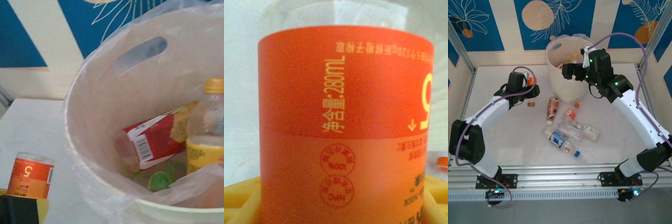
Is the target, the bin near x=91, y=101, left or right of where the fingers are?
Options: left | right
left
Along the gripper's pointing direction, how far is the fingertip plane from the bin near x=91, y=101?
Options: 22.3 cm | 11.2 cm
22.3 cm
